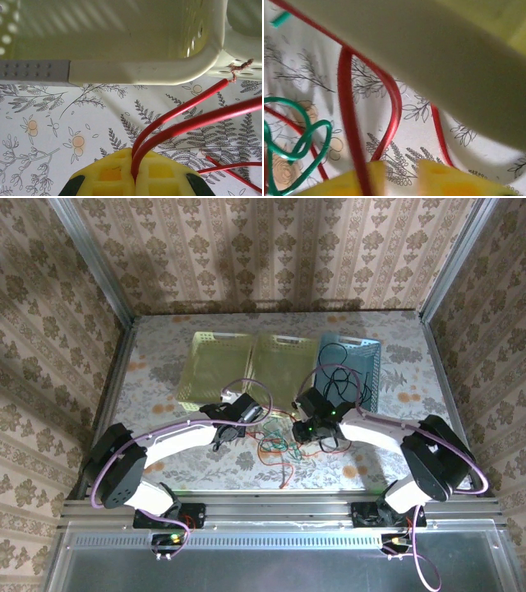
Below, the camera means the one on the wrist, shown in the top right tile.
1. Depth check: is point (378, 22) in front of point (297, 107) from the camera's point of view? (Y/N)
Y.
2. What distance separates point (474, 15) from the camera?
Approx. 4.0 in.
3. Find the difference in distance from the camera, point (264, 43) versus point (333, 188).
Approx. 2.5 in.
4. distance from point (264, 43) to point (297, 107)?
Approx. 1.7 in.
5. At what distance from the camera does point (436, 94) appear?
Approx. 4.1 in.
6. how far point (333, 188) from point (474, 15)
Approx. 3.5 in.
7. Depth to point (406, 142), please.
Approx. 4.8 in.
